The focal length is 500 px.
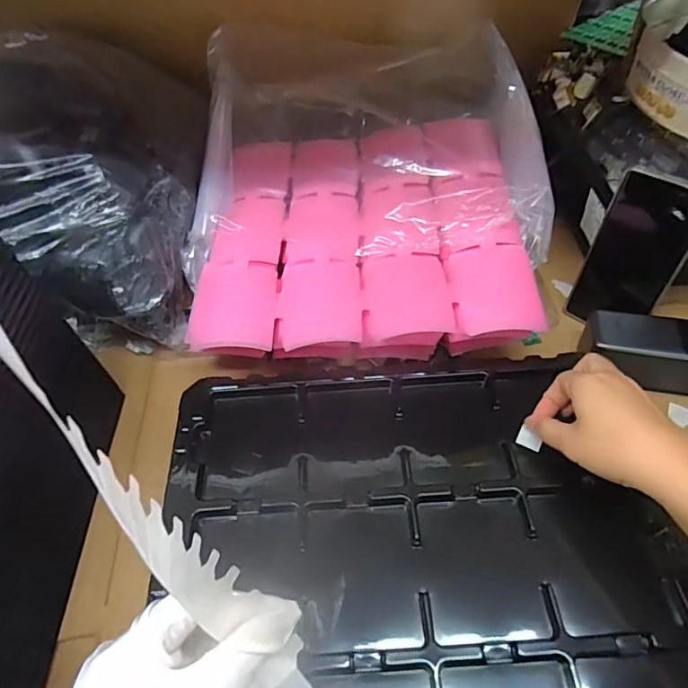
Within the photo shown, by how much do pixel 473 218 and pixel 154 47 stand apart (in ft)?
1.716

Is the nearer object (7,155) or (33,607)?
(33,607)

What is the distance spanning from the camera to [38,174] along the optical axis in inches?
17.87

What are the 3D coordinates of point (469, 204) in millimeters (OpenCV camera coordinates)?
(125, -139, 502)

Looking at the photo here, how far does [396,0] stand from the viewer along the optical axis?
2.605 feet

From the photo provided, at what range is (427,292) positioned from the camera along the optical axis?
0.465m

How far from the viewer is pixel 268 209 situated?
0.540 meters

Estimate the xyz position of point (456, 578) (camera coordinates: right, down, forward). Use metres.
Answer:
(0.127, 0.265, 0.570)

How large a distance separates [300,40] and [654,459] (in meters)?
0.556

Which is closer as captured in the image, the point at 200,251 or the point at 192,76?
the point at 200,251

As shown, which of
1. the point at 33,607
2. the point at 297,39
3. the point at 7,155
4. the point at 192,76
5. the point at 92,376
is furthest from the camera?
the point at 192,76

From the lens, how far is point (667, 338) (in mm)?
464

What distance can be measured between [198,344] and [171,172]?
7.68 inches

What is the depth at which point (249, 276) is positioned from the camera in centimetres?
48.9

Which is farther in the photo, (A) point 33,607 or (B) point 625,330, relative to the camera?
(B) point 625,330

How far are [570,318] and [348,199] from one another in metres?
0.273

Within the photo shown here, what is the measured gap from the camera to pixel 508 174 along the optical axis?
0.535m

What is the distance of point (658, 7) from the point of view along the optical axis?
490mm

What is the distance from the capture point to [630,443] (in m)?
0.313

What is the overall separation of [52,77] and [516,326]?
18.59 inches

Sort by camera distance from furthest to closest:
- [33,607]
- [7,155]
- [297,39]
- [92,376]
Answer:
[297,39] → [92,376] → [7,155] → [33,607]

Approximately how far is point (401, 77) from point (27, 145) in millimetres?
436

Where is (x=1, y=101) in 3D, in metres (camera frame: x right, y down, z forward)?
(-0.309, -0.219, 0.456)
